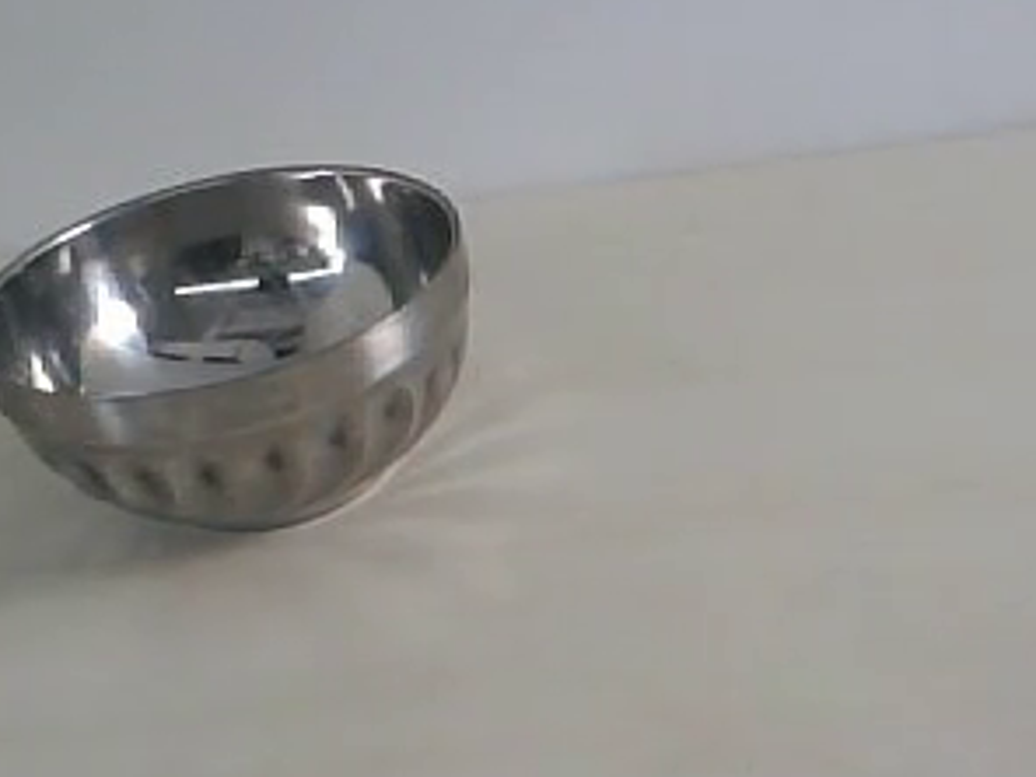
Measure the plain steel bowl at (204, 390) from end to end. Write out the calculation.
Physical size: about 12.0 cm
Opposite edges: (6, 411), (467, 296)
Apparent size = sqrt((467 - 6)^2 + (411 - 296)^2) = 475 px
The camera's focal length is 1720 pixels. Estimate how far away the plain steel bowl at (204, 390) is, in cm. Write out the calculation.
Distance from the camera = focal length * physical size / apparent size = 1720 * 12.0 / 475 = 43.5 cm
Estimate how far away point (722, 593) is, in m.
0.445
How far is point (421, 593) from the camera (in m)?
0.461
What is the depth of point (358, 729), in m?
0.419
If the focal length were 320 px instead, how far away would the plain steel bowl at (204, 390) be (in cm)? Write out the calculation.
Distance from the camera = focal length * physical size / apparent size = 320 * 12.0 / 475 = 8.1 cm
